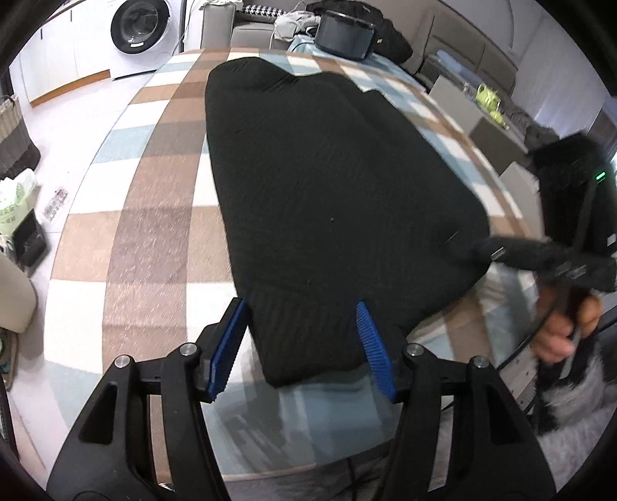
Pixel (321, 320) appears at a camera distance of 13.9 cm.
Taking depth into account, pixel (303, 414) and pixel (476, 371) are 12.0 cm apart.
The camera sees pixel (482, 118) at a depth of 57.9 cm.
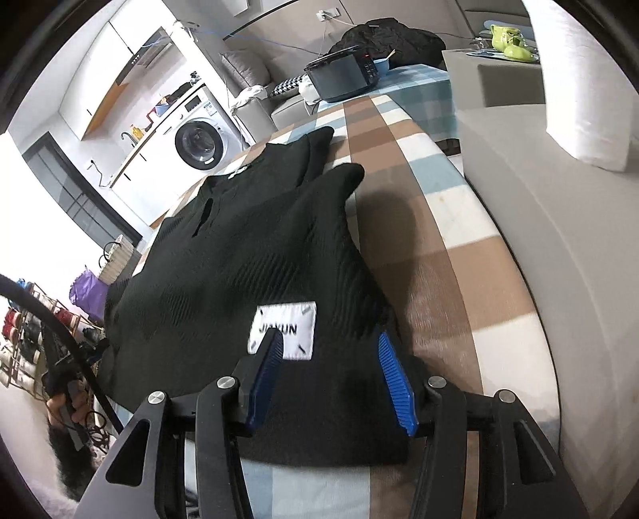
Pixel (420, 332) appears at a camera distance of 15.2 cm.
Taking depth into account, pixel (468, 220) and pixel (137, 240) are 378.2 cm apart.
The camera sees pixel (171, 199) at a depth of 244.2 cm.
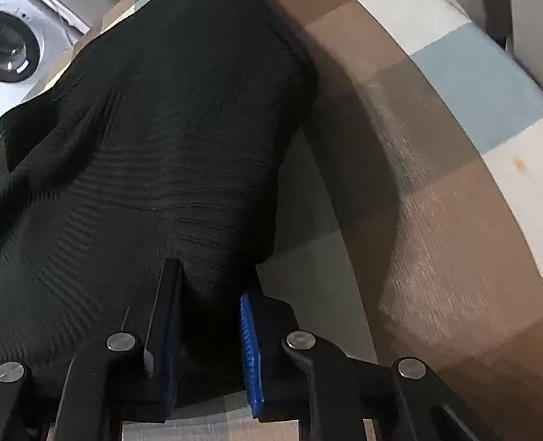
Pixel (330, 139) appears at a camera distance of 17.7 cm.
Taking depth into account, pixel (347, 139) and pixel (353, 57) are 5.5 cm apart.
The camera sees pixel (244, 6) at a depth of 22.9 cm.
